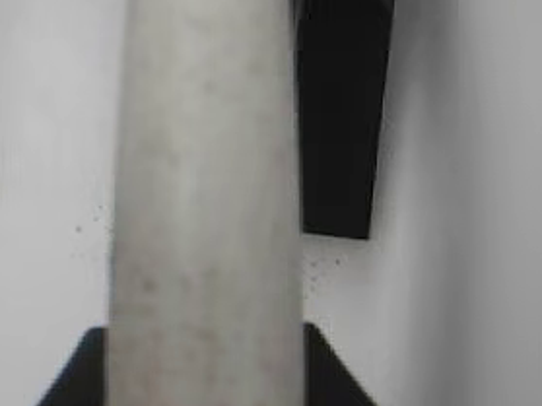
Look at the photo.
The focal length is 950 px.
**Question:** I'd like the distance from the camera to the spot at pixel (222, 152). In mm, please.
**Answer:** about 86mm

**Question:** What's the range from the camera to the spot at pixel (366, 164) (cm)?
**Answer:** about 31.7cm

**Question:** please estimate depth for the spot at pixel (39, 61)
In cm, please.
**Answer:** about 32.4cm

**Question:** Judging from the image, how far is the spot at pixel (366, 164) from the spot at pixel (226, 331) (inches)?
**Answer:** about 9.3in

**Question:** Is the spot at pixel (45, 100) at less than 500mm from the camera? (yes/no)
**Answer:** yes

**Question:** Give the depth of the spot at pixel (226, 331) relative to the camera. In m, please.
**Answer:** about 0.086m

